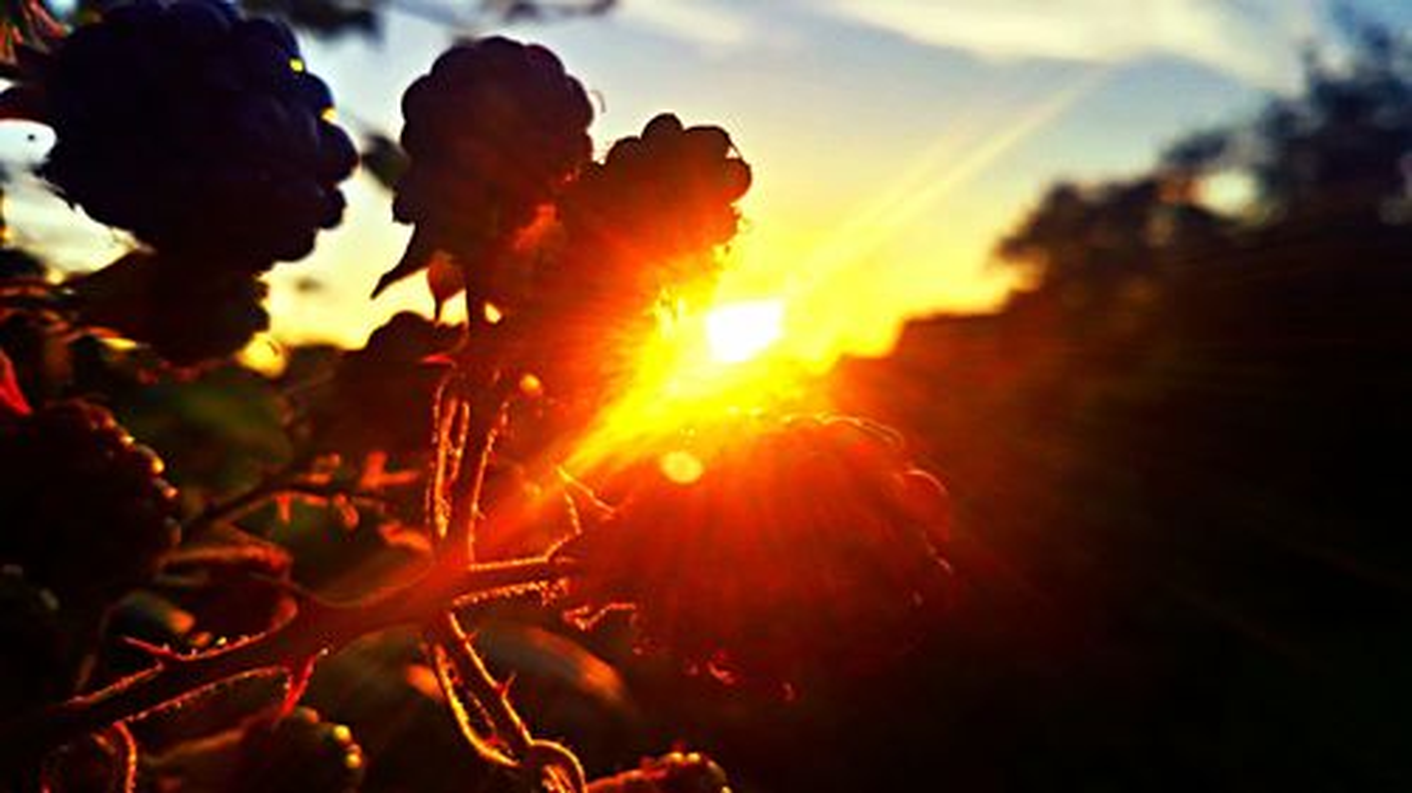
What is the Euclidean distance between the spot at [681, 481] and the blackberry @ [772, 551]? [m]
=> 0.008 metres
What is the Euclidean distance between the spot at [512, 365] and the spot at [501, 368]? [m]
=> 0.001 metres
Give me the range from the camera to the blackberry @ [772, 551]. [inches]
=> 5.1 inches
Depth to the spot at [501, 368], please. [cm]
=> 15.0 centimetres
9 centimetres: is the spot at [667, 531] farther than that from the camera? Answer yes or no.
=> yes
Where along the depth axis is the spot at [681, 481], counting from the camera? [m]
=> 0.134 metres
